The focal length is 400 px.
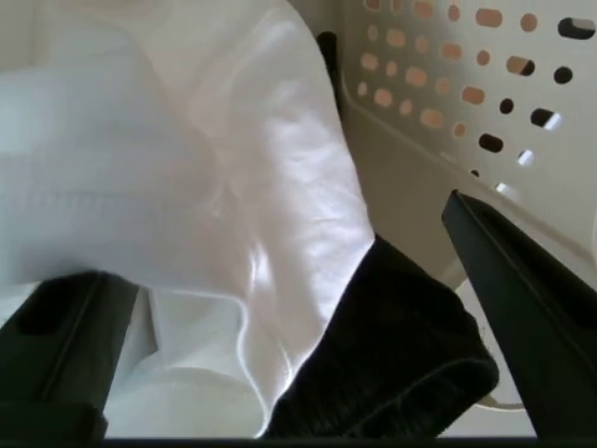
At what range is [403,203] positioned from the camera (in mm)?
422

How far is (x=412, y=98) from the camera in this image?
0.43 m

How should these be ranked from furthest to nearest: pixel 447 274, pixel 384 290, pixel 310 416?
1. pixel 447 274
2. pixel 384 290
3. pixel 310 416

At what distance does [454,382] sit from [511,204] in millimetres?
160

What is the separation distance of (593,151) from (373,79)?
0.22 m

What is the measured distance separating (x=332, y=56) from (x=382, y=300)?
11.88 inches

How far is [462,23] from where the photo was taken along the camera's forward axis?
0.36m

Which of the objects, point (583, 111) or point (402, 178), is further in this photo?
point (402, 178)

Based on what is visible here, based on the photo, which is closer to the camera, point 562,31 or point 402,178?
point 562,31

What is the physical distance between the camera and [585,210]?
0.33m

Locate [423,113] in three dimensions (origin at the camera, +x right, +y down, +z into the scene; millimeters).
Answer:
(127, -112, 422)

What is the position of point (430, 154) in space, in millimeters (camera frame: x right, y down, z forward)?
(133, -69, 418)

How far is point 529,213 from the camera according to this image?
35.7 cm

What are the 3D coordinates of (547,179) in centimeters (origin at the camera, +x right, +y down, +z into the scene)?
(20.5, -3.6, 34.7)

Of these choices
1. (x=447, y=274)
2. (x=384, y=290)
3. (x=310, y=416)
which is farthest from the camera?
(x=447, y=274)

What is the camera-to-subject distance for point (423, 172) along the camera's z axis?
0.42 meters

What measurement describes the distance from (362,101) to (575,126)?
8.51 inches

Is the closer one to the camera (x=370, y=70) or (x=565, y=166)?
(x=565, y=166)

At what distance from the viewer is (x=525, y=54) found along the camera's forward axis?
327 millimetres

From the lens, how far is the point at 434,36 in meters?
0.38

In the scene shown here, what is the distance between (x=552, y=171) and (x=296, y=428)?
285 mm

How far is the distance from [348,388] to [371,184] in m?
0.25

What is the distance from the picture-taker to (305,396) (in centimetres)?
24.7
